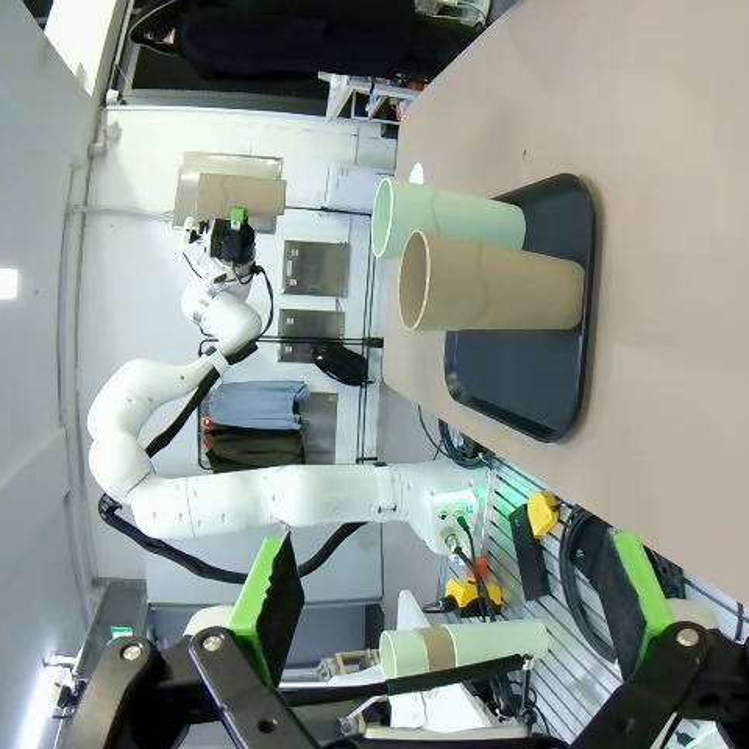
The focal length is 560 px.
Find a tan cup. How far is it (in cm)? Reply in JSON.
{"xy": [457, 284], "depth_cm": 43.9}
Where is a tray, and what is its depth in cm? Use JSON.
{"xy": [520, 378], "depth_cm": 61.7}
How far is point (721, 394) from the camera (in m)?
0.35
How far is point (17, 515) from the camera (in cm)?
264.7
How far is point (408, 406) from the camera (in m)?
3.67
